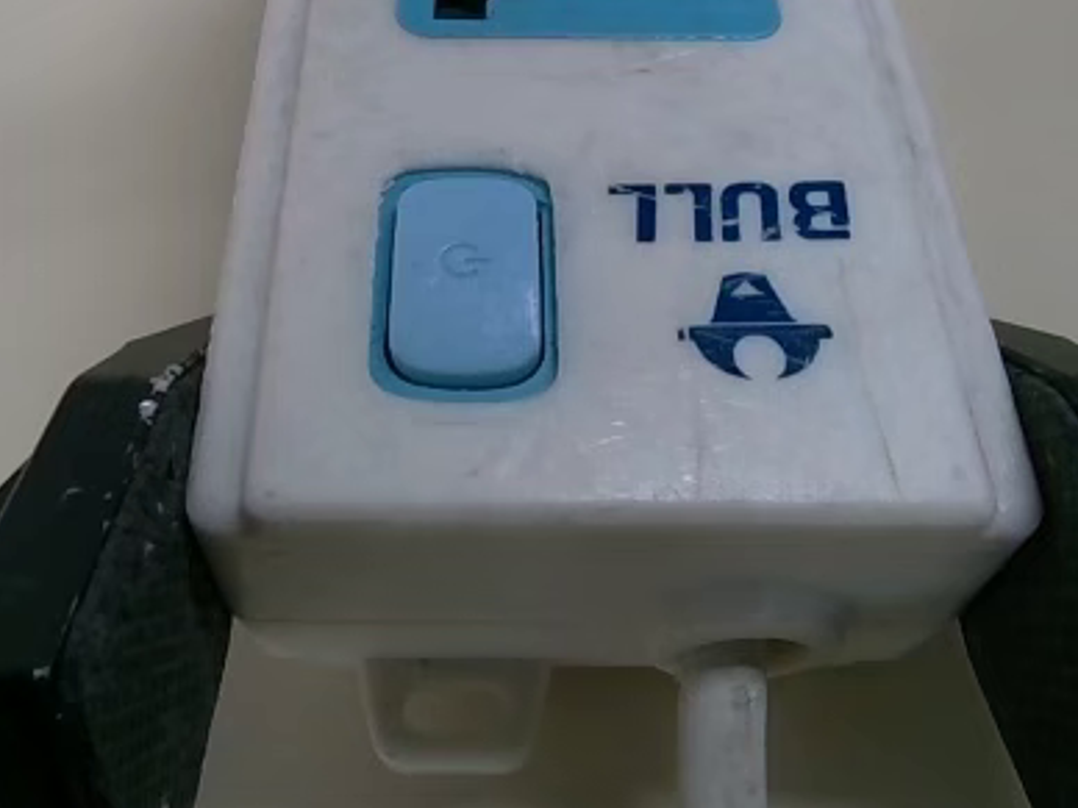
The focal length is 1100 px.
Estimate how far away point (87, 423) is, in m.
0.071
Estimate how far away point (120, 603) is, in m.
0.063
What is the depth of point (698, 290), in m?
0.077
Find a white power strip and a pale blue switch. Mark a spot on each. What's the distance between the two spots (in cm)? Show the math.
White power strip: pixel (604, 123), depth ≈ 8.6 cm
Pale blue switch: pixel (465, 279), depth ≈ 7.8 cm
Gap across the image ≈ 1.6 cm
Depth gap = 8.6 − 7.8 = 0.8 cm
Straight-line distance = √(gap across the image² + depth gap²) = √(1.6² + 0.8²) = 1.8 cm
